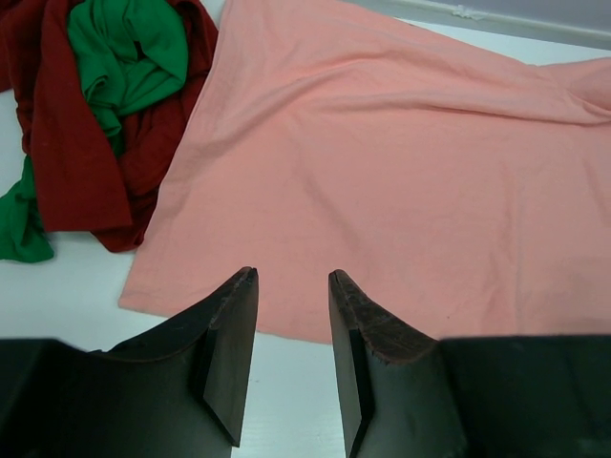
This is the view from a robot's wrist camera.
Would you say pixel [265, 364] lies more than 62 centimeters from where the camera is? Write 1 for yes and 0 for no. 0
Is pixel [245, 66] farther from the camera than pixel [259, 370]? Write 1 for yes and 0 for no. 1
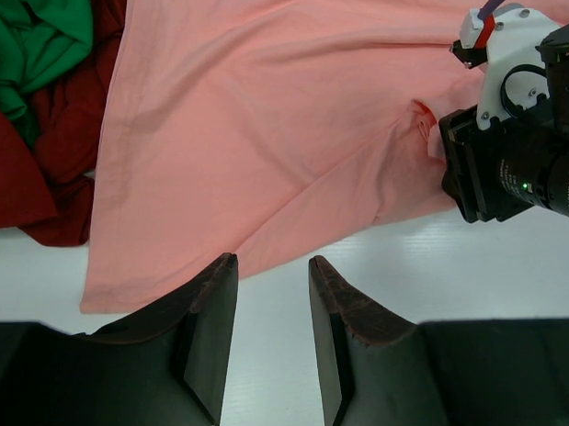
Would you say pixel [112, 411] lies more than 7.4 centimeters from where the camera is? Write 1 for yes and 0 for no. 0
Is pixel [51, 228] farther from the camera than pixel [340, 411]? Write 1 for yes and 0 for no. 1
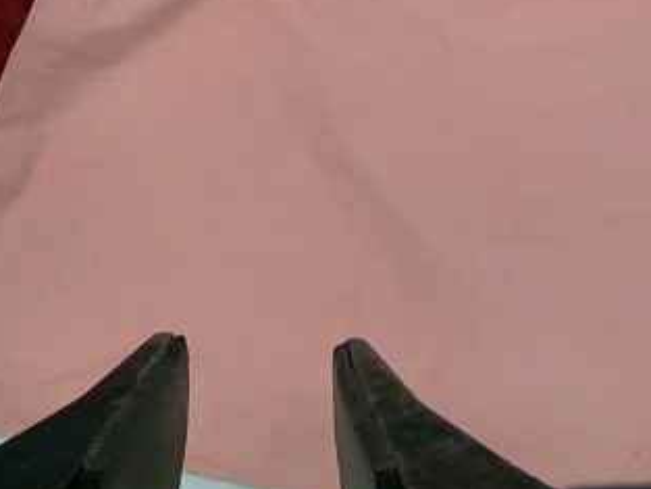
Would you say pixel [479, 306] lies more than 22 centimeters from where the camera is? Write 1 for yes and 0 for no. 1
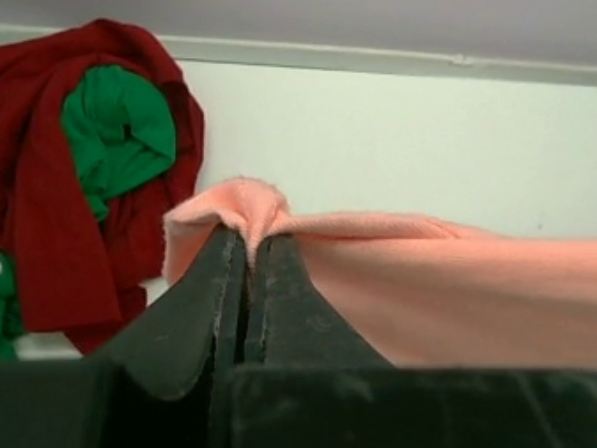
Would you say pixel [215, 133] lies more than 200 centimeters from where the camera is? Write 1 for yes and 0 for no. 0
